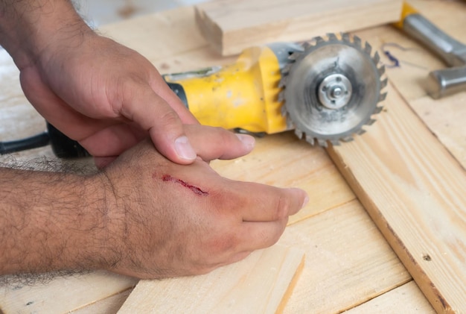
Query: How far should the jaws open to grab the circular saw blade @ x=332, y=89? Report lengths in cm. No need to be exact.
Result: around 12 centimetres
